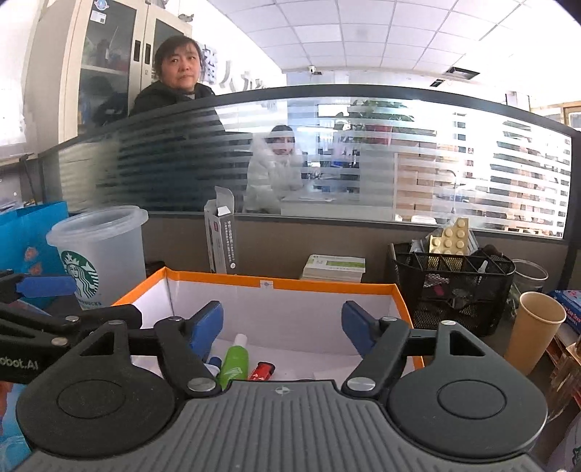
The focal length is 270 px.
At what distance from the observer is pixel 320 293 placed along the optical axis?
0.28 metres

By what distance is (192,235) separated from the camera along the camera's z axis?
0.51 m

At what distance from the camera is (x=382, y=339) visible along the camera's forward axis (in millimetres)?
77

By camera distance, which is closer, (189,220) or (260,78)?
(189,220)

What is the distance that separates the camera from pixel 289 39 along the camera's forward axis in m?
2.88

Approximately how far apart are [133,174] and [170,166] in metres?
0.11

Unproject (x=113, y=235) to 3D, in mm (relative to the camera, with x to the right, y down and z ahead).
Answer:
(-199, -7, 281)

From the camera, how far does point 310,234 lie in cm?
44.6

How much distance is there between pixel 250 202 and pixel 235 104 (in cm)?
17.7

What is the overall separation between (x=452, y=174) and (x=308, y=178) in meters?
0.24

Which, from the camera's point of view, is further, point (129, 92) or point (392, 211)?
point (129, 92)

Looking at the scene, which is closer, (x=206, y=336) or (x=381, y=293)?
(x=206, y=336)

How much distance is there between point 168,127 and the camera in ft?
1.53

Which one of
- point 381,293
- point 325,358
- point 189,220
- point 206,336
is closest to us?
point 206,336

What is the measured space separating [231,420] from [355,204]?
0.41 metres

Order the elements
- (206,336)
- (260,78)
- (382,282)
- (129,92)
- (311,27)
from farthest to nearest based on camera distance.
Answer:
(260,78) > (311,27) > (129,92) > (382,282) > (206,336)

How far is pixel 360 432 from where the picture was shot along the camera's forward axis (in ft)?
0.13

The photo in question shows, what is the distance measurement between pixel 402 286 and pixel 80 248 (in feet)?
1.37

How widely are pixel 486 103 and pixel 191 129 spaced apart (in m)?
0.52

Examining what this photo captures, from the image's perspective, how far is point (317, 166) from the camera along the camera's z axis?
41.7 centimetres

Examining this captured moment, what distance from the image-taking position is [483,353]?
6.1 centimetres

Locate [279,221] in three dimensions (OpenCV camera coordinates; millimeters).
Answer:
(0, -34, 455)

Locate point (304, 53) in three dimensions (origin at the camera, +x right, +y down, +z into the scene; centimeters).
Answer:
(37.4, -288.3, 344.0)
